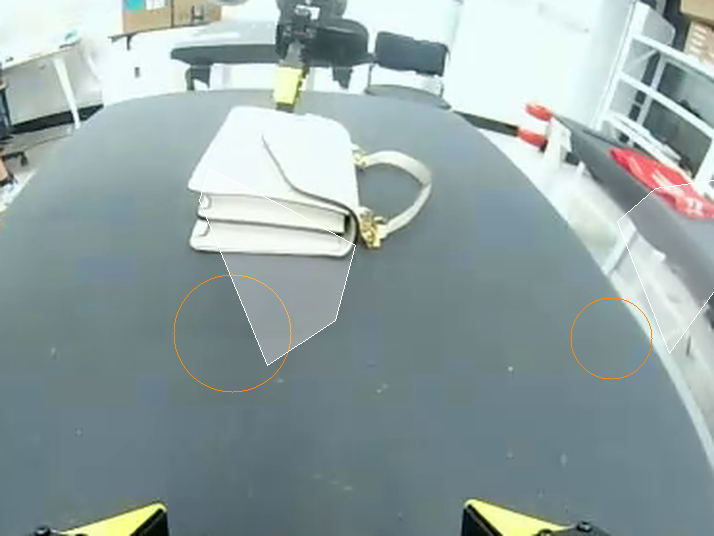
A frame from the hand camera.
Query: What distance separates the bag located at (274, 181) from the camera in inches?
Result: 12.3
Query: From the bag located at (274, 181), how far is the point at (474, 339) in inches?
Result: 7.6
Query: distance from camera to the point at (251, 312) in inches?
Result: 10.8
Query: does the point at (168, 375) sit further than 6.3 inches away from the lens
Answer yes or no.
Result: Yes.
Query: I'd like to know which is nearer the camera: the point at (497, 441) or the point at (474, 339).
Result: point at (497, 441)
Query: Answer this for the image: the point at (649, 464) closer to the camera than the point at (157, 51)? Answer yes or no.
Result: Yes.
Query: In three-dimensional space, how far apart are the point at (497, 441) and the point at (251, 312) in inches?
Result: 7.3
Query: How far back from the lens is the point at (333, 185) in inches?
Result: 13.1
